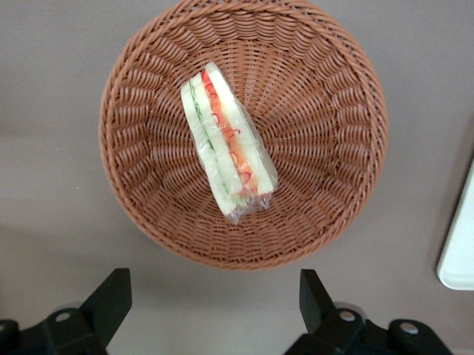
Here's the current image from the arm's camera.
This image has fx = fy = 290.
The fingertips will meet the sandwich at 226,145 after a gripper-frame move of 0.2 centimetres right, 6.8 centimetres up and 9.7 centimetres forward.
The fingertips will meet the round reddish-brown wicker basket at 325,112 after a gripper-frame move of 10.9 centimetres right, 10.2 centimetres up and 17.2 centimetres forward.
The lateral offset of the cream tray at 458,251 from the gripper fingertips is 31.6 centimetres right.
The approach depth from the fingertips to the cream tray at 458,251 is about 21.8 centimetres.
